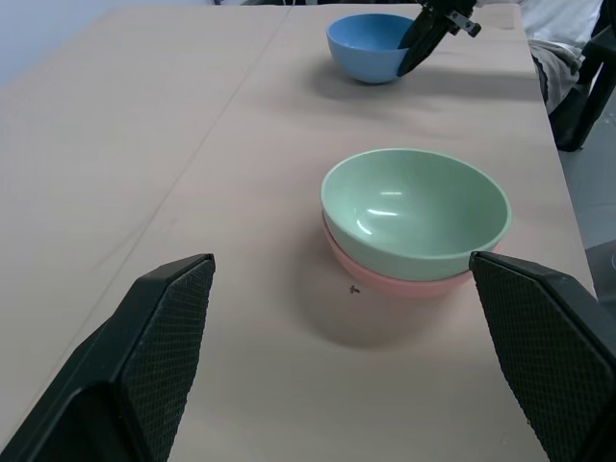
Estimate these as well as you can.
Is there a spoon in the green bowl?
No, there is no spoon in it.
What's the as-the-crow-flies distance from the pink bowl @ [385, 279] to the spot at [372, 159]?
10.5 cm
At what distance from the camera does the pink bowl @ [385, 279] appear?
23.5 cm
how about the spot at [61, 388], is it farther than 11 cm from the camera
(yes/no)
no
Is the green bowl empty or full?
Empty
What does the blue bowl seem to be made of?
Plastic or glazed ceramic
